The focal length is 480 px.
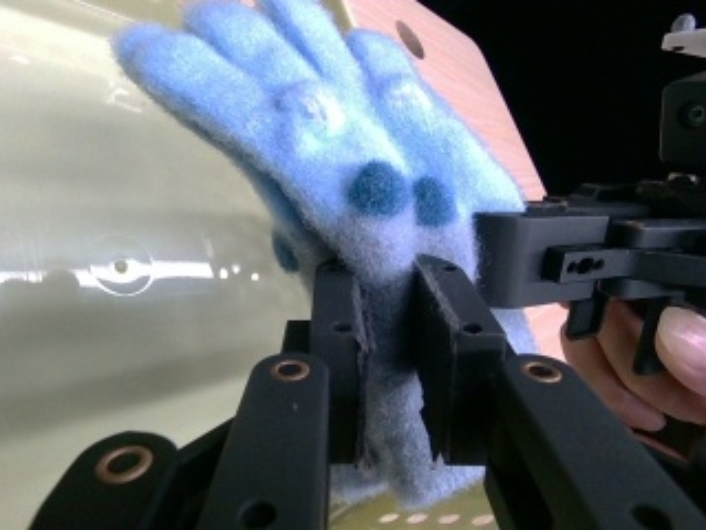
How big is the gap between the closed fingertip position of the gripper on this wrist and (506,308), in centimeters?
3.3

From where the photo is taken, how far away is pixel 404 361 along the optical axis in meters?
0.10

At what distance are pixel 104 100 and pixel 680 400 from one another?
0.26 m

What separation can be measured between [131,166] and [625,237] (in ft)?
0.65

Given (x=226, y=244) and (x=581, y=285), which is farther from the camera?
(x=226, y=244)

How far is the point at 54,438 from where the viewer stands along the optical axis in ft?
0.52

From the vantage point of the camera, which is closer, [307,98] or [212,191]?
[307,98]

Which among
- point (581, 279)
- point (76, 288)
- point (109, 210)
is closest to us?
point (581, 279)

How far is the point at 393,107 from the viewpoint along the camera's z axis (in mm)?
103

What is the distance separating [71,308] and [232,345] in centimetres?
6.9

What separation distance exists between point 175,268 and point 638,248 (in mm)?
177

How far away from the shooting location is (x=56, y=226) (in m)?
0.18

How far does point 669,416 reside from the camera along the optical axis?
175 mm

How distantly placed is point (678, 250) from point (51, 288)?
0.20 m

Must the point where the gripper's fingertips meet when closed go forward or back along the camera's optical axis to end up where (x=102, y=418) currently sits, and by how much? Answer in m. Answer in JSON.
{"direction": "forward", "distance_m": 0.056}

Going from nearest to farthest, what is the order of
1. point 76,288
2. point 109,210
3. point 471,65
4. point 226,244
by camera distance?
point 76,288, point 109,210, point 226,244, point 471,65

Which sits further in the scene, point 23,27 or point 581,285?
point 23,27

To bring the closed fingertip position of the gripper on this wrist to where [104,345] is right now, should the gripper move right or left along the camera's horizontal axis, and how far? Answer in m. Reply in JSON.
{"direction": "left", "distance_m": 0.102}

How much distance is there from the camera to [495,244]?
0.12 m

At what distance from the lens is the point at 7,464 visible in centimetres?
14.6

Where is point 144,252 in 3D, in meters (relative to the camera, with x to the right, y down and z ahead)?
(-0.090, -0.005, 0.204)

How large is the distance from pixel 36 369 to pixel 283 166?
0.13 metres

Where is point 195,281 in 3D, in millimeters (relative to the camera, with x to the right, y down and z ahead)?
(-72, 8, 217)

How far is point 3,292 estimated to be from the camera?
6.33 inches

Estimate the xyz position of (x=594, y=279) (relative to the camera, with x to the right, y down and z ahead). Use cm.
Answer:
(6.7, 0.4, 13.4)

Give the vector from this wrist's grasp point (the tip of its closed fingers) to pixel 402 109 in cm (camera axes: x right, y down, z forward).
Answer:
(0.3, -4.1, -1.0)

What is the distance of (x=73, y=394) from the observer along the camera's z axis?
0.543 feet
